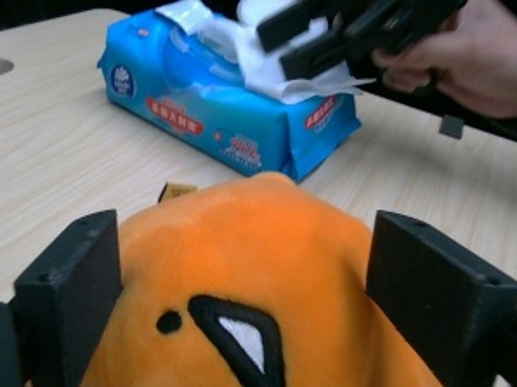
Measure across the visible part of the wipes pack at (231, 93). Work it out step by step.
Actual span ≈ 21.6 cm
Opposite edges: (109, 26), (334, 150)
Span in pixels = √((334 - 109)² + (150 - 26)²) = 257 px
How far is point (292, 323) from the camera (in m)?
0.10
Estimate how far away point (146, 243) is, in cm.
10.7
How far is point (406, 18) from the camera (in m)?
0.23
